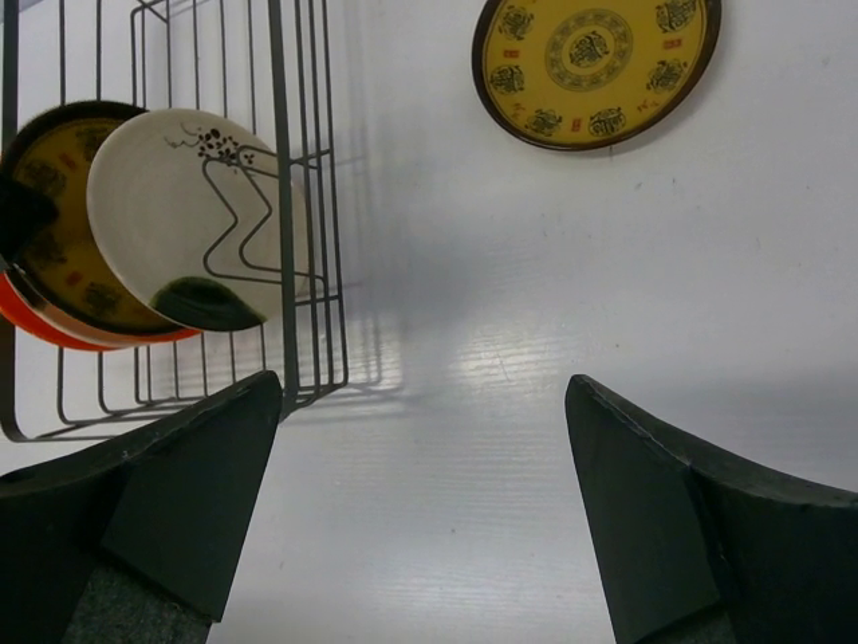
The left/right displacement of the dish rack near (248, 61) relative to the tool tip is 163 millimeters left.
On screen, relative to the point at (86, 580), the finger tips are higher.
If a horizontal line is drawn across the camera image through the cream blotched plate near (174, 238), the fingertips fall below it.
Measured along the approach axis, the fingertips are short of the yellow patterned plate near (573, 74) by 255 millimeters.
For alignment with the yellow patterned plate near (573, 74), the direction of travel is right.
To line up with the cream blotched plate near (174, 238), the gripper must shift left.
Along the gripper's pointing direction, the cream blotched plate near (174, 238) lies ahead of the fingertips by 165 millimeters.
